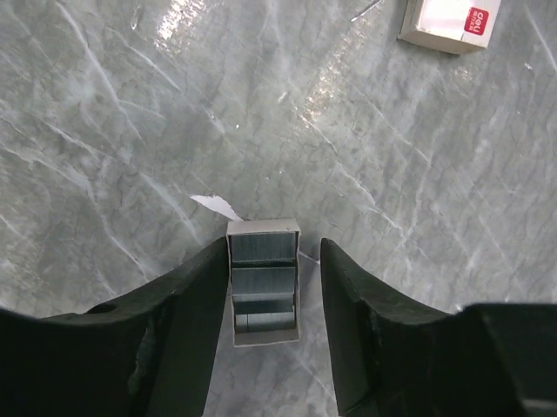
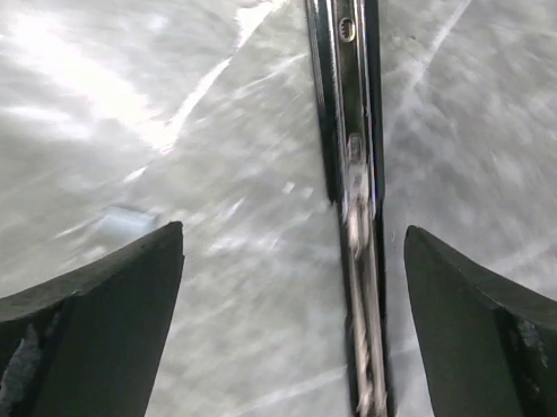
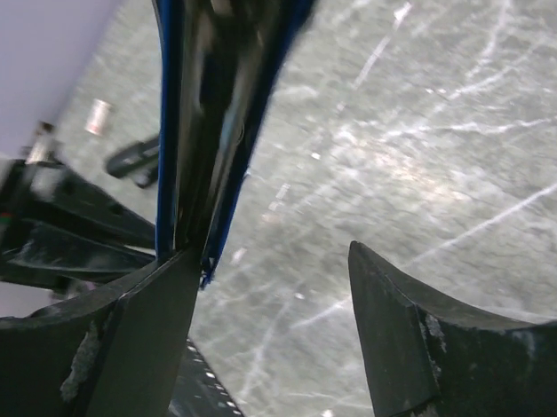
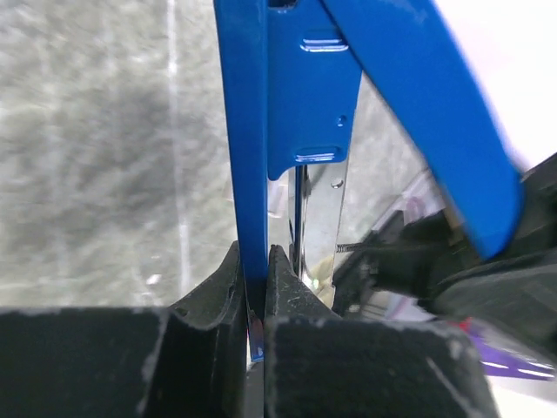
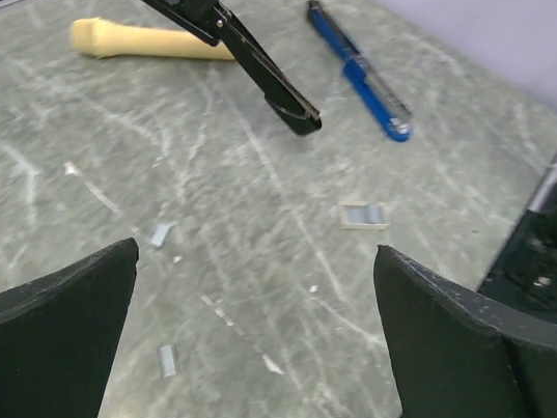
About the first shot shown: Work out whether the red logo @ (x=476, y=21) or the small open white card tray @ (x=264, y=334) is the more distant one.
The farther one is the small open white card tray.
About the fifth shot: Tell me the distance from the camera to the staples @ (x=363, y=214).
Close to 47.3 cm.
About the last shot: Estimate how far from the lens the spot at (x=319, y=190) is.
About 48.7 cm.
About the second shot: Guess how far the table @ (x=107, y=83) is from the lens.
23.5 cm, roughly.
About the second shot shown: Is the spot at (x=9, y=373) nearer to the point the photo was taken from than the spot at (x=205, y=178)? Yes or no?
yes
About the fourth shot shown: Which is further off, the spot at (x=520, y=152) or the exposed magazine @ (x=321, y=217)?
The spot at (x=520, y=152) is deeper.
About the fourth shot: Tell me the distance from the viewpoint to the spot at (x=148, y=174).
Somewhere near 22.3 cm.
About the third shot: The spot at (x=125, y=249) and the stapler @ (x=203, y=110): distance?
Looks like 14.8 cm.
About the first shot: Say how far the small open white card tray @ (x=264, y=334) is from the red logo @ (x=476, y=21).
Roughly 15.2 cm.
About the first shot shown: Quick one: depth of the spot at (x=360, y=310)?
7.5 cm.
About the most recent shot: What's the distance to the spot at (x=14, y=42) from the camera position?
Estimated at 52.8 cm.
